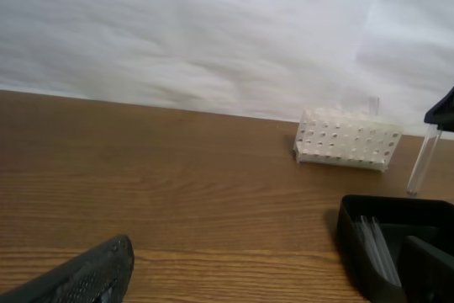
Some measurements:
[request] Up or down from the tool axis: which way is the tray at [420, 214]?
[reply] Down.
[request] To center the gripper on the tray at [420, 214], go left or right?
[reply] Right.
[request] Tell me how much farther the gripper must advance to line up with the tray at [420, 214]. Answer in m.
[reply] 0.249 m.
